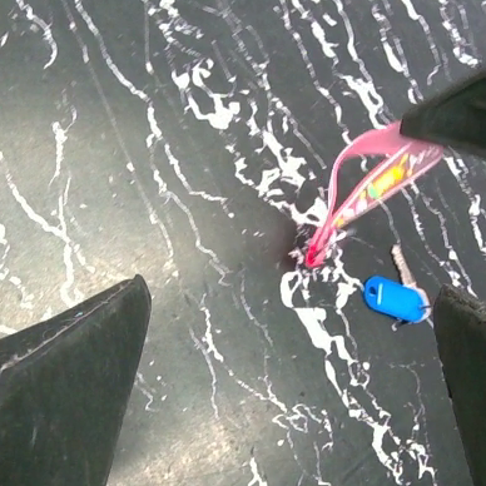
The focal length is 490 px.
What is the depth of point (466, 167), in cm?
41.2
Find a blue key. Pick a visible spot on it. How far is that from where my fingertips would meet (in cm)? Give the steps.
Where the fingertips would meet: at (288, 295), depth ~ 14.9 cm
Blue key: at (391, 298), depth ~ 31.4 cm
Ahead = object depth - fingertip depth = 31.4 - 14.9 = 16.5 cm
Right of the fingertips ~ 6.4 cm
Down from the fingertips ~ 2.3 cm
Total distance = sqrt(ahead**2 + right**2 + down**2) = sqrt(16.5**2 + 6.4**2 + 2.3**2) = 17.8 cm
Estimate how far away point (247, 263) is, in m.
0.27
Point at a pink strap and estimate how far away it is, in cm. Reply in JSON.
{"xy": [410, 157], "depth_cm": 25.7}
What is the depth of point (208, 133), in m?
0.28
